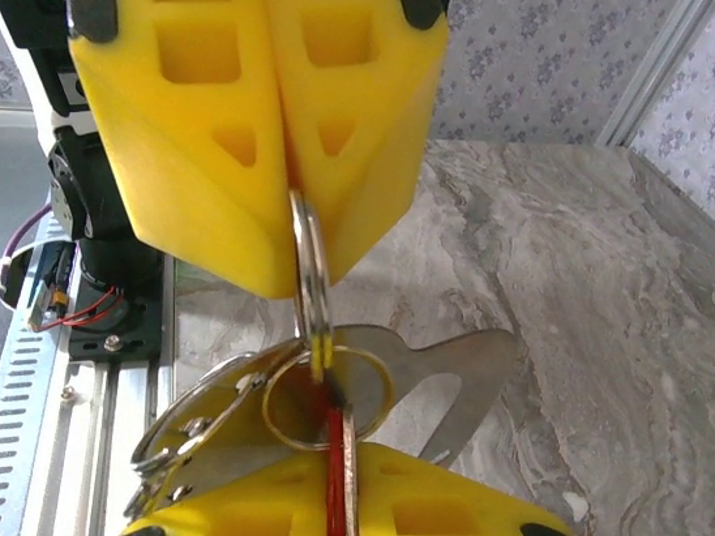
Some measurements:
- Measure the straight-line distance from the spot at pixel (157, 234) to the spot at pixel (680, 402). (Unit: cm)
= 53.4
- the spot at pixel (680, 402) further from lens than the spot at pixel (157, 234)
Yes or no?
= Yes
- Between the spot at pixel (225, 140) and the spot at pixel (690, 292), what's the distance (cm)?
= 67.4
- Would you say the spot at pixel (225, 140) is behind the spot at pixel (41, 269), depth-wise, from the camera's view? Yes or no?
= No
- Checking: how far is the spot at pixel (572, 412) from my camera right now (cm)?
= 44.5
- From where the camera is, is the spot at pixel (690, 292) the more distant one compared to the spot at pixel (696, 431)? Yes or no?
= Yes
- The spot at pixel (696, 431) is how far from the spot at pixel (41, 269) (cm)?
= 60.9
